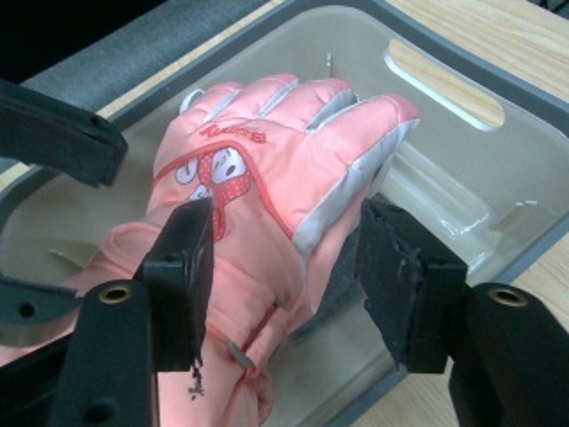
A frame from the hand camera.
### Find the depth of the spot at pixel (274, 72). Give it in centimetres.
about 26.9 centimeters

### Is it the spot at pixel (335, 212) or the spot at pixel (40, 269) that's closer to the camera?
the spot at pixel (335, 212)

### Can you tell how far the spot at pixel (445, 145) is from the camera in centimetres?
about 25.8 centimeters

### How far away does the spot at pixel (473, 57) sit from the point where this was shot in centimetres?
about 20.5 centimeters

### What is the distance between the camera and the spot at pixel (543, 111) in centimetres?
about 19.5 centimeters

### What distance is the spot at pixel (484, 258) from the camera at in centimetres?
about 24.8 centimeters

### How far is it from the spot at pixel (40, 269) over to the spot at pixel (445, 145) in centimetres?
about 26.6 centimeters

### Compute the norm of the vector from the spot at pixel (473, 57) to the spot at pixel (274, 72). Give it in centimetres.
about 12.3 centimeters

